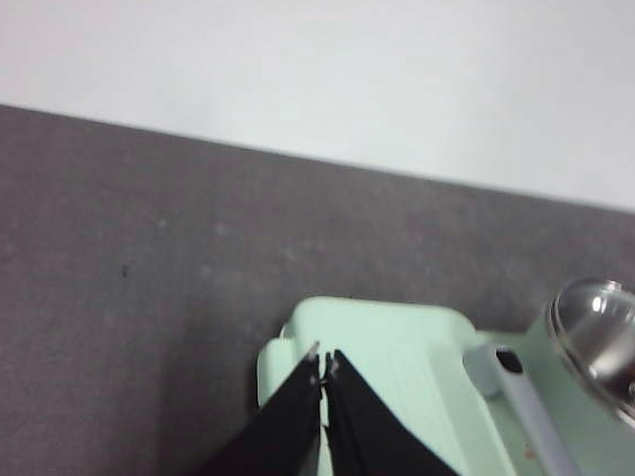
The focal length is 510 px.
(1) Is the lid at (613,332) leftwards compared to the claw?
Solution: No.
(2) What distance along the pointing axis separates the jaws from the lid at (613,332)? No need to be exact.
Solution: Roughly 29 cm.
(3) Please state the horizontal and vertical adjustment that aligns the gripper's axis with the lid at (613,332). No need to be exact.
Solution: 25 cm right, 16 cm down.
